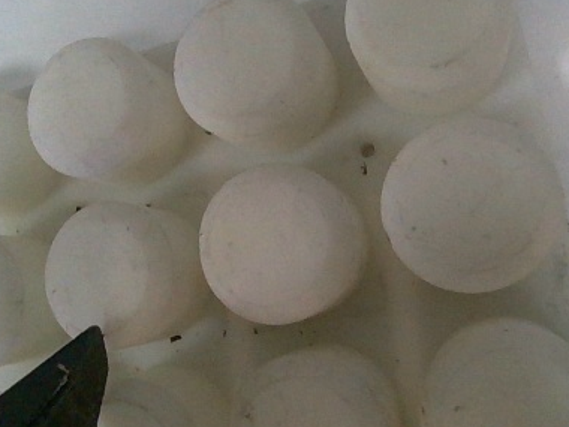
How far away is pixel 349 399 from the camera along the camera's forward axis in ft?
0.295

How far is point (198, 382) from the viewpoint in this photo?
0.112m

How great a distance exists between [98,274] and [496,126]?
71 mm

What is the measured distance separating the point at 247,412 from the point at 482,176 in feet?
0.167

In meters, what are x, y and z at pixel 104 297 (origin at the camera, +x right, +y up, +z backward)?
(-0.032, -0.015, -0.105)

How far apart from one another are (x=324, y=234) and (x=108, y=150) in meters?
0.043

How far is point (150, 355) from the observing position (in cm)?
12.0

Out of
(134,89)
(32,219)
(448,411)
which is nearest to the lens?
(448,411)

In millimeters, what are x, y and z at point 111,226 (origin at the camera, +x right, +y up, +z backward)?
(-31, -2, -106)

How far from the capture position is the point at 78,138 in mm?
108

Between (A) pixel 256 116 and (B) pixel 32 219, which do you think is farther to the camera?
(B) pixel 32 219

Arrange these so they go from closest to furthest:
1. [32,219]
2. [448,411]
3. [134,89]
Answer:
[448,411]
[134,89]
[32,219]

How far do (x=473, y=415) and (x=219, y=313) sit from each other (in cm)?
5.2

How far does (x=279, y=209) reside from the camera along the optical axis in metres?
0.095

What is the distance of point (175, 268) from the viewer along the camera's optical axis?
0.351 feet

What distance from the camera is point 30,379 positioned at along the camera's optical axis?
84 mm

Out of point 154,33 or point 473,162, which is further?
point 154,33

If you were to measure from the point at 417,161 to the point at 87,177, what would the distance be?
0.202 ft

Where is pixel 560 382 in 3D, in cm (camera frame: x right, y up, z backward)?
(3.8, -2.3, -8.1)

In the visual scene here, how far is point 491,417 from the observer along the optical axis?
83 millimetres

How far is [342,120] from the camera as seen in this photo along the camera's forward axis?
11.2cm

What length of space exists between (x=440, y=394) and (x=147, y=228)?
5.7 centimetres

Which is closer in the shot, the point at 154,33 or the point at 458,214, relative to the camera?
the point at 458,214
